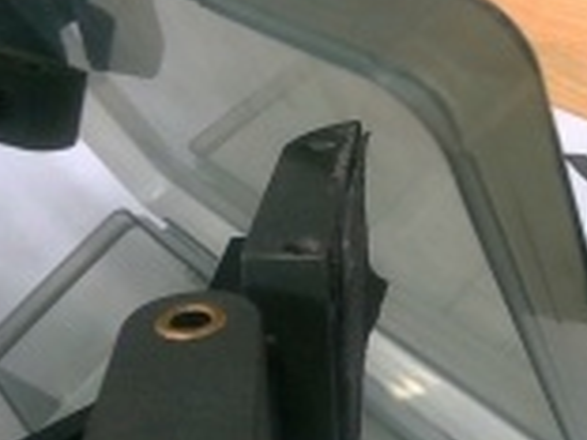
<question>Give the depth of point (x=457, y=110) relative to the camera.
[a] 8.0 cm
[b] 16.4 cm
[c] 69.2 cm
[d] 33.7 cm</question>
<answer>[a]</answer>
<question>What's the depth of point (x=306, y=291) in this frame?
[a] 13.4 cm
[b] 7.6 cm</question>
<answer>[b]</answer>
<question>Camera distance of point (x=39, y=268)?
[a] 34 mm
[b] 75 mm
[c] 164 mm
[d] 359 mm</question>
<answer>[d]</answer>
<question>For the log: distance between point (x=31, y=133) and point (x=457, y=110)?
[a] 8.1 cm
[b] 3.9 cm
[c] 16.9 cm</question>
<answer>[c]</answer>
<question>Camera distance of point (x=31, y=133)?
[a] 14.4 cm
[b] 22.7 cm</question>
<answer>[b]</answer>
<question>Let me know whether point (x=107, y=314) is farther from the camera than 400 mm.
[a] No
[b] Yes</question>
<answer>[a]</answer>
